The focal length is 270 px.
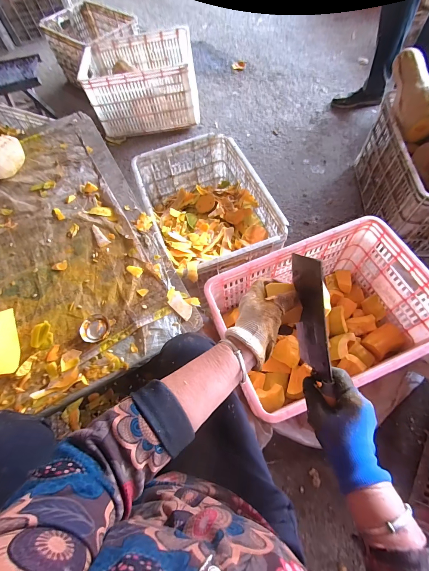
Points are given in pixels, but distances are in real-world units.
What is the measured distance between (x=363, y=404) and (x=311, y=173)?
113.9 cm

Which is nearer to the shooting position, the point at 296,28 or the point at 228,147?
the point at 228,147

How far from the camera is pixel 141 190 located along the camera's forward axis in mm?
854

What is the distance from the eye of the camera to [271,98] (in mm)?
1521

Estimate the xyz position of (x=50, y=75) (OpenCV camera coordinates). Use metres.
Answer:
(-1.031, -1.317, 1.711)

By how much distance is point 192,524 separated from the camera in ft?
0.865

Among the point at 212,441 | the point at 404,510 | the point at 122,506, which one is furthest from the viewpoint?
the point at 212,441

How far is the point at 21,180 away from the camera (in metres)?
0.885

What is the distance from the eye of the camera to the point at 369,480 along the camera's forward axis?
12.17 inches

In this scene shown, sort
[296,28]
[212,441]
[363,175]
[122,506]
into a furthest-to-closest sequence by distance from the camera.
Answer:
[296,28]
[363,175]
[212,441]
[122,506]

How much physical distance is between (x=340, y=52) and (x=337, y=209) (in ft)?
4.120

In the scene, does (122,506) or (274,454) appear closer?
(122,506)

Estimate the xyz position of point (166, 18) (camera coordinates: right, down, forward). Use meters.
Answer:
(-0.368, -2.039, 2.076)

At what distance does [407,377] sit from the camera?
2.682ft

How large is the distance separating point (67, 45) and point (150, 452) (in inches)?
81.50

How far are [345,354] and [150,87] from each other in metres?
1.374

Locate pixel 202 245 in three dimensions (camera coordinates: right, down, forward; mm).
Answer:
(-34, -117, 799)

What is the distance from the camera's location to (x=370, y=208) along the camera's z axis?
3.512 ft

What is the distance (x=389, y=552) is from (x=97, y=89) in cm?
165.9

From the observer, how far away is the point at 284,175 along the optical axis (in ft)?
4.089

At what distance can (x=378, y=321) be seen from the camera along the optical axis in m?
0.850

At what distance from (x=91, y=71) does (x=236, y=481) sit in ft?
5.664

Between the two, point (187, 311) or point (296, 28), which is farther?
point (296, 28)
